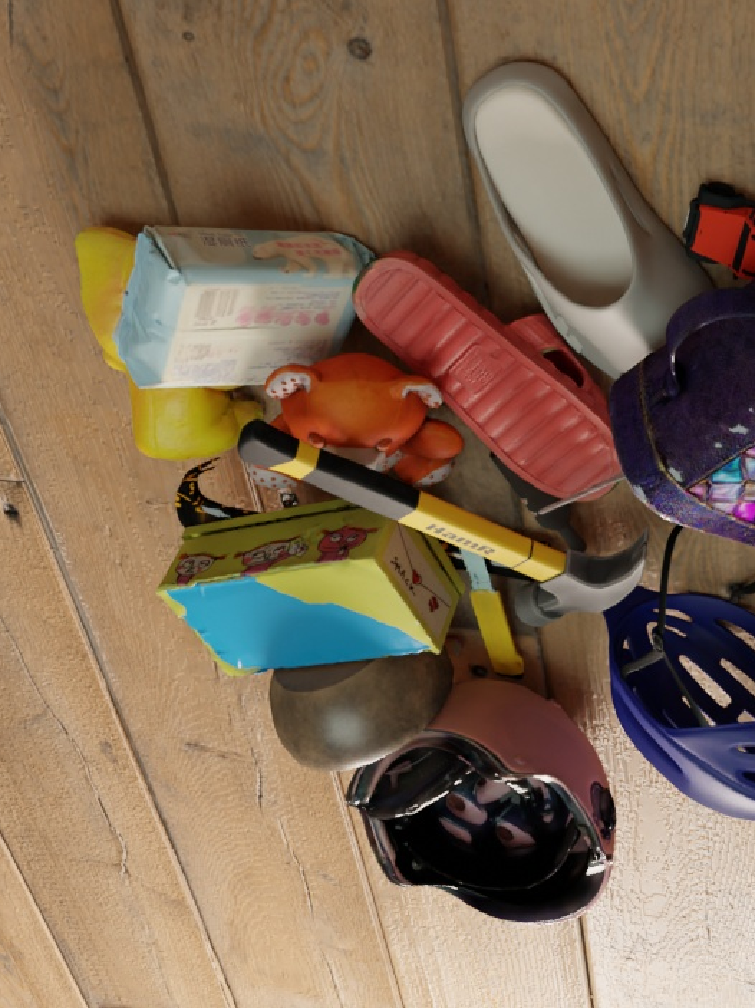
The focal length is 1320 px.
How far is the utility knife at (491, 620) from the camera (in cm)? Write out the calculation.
Edge pixels: (468, 550), (512, 678)
True span across the line of sight ≈ 11.5 cm
Apparent span = sqrt((512 - 468)^2 + (678 - 550)^2) = 135 px
Depth = focal length * true span / apparent span = 1320 * 11.5 / 135 = 112.4 cm
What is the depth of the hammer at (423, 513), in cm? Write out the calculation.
Edge pixels: (238, 454), (643, 576)
True span across the line of sight ≈ 30.7 cm
Apparent span = sqrt((643 - 238)^2 + (576 - 454)^2) = 423 px
Depth = focal length * true span / apparent span = 1320 * 30.7 / 423 = 95.8 cm
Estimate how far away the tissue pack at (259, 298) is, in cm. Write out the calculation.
Edge pixels: (118, 318), (356, 316)
True span across the line of sight ≈ 17.3 cm
Apparent span = sqrt((356 - 118)^2 + (318 - 316)^2) = 238 px
Depth = focal length * true span / apparent span = 1320 * 17.3 / 238 = 95.9 cm
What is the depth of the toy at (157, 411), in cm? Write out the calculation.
Edge pixels: (76, 236), (231, 448)
True span across the line of sight ≈ 20.9 cm
Apparent span = sqrt((231 - 76)^2 + (448 - 236)^2) = 263 px
Depth = focal length * true span / apparent span = 1320 * 20.9 / 263 = 104.9 cm
